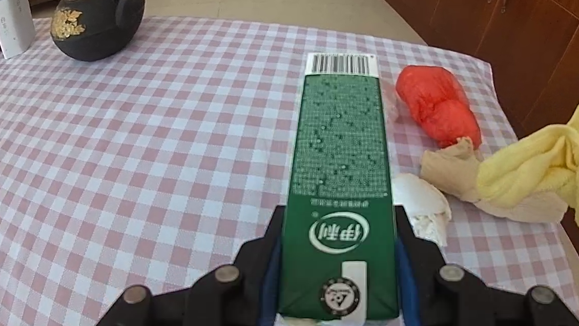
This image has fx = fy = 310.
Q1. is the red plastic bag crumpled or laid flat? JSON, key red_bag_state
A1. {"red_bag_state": "crumpled"}

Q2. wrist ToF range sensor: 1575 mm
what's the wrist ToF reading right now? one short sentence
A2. The wrist ToF sensor reads 1575 mm.

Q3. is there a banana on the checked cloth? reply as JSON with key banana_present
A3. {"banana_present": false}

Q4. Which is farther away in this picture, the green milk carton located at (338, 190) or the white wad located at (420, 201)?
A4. the white wad

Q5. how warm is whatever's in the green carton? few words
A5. can't tell from a photo

